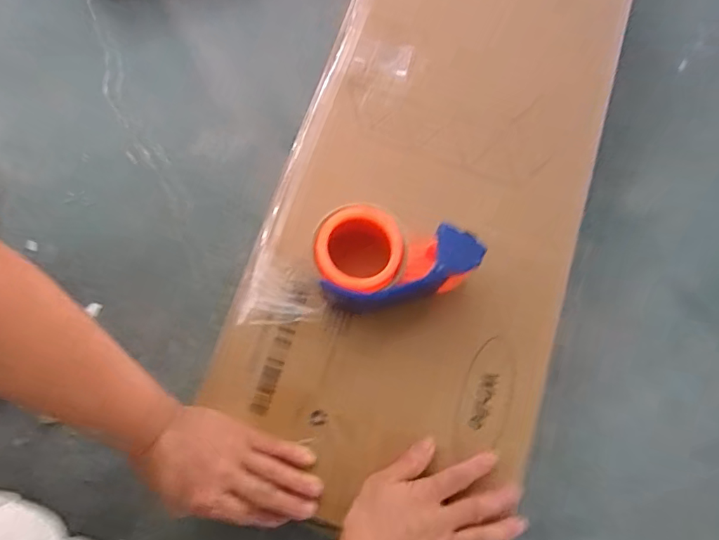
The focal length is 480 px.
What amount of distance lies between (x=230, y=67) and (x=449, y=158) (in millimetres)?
333

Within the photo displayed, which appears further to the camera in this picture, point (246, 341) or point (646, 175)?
point (646, 175)

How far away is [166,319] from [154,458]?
0.206m

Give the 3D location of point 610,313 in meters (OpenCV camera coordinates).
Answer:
(0.292, 0.051, 0.564)

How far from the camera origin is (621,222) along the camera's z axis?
592 millimetres

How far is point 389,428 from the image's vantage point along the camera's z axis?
442mm

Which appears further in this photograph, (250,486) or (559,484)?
(559,484)

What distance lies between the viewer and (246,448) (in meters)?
0.396

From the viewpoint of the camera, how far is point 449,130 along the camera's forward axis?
1.641 feet

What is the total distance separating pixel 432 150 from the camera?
49.7 centimetres

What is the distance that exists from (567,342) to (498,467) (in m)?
0.214

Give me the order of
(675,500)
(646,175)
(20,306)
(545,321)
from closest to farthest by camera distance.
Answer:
(20,306) < (545,321) < (675,500) < (646,175)

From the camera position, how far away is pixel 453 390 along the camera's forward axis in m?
0.452

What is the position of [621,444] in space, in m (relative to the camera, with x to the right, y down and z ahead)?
(0.290, 0.193, 0.536)

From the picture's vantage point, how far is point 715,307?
526 millimetres

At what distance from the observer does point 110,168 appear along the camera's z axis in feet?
1.908

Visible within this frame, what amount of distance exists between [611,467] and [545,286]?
0.789ft

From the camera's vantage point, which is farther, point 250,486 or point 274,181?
point 274,181

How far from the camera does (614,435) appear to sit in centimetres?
54.1

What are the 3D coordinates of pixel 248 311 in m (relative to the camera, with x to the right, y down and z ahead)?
(-0.103, 0.039, 0.453)

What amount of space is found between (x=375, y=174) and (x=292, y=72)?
0.754 ft

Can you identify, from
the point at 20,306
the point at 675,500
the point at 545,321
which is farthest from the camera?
the point at 675,500

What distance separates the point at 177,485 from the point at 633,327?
49.9 centimetres
